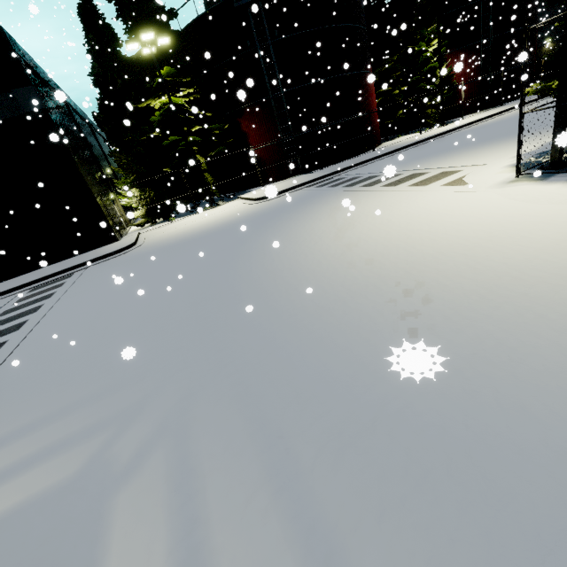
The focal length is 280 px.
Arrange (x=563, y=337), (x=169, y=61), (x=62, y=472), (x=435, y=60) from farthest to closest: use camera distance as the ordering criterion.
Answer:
1. (x=435, y=60)
2. (x=169, y=61)
3. (x=62, y=472)
4. (x=563, y=337)

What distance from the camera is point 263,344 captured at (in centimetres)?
414

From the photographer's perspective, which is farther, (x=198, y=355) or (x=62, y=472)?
(x=198, y=355)

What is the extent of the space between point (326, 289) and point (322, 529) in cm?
354

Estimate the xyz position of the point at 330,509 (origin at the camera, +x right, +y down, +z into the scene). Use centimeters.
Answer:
(35, 166, 208)

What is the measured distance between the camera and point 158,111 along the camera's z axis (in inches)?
797

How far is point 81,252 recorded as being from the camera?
17.5 meters

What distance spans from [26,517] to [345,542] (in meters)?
3.05

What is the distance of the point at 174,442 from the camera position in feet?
9.95

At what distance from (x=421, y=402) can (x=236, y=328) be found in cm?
298

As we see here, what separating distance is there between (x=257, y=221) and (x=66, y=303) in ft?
24.7

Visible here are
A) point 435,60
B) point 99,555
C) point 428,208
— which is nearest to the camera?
point 99,555

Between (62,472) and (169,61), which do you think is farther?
(169,61)

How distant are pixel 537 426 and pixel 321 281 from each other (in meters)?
3.68

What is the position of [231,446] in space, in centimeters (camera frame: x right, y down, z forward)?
(-51, 160, 280)

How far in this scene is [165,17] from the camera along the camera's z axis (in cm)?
632

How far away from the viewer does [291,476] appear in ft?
7.79

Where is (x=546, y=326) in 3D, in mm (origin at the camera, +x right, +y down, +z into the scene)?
(2772, 454, 2992)

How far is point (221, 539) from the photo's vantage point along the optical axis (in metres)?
2.12

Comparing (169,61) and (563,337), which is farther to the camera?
(169,61)

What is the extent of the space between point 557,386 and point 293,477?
236 centimetres

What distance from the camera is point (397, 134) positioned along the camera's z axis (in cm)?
3419

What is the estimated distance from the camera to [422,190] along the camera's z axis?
30.5 feet
